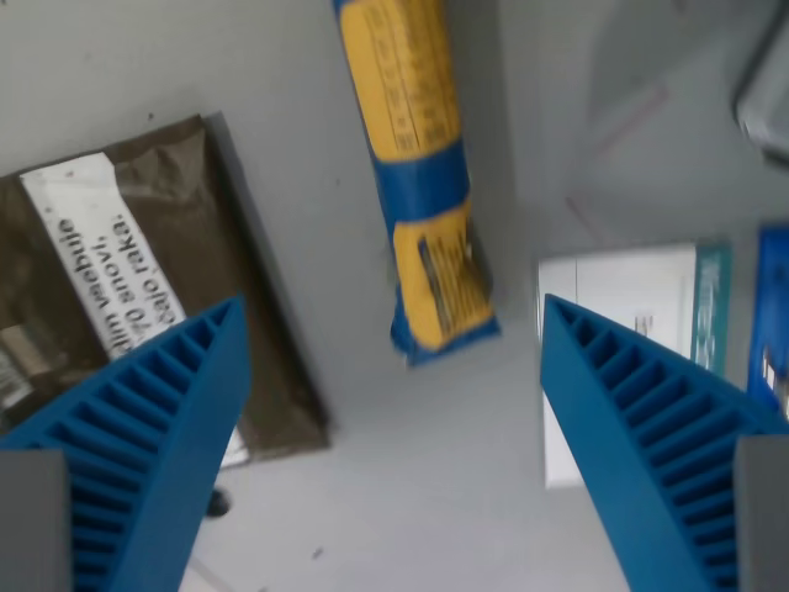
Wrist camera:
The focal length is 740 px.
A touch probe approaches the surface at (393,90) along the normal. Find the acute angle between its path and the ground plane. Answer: 71 degrees
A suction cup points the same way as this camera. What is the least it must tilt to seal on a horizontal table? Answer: 23 degrees
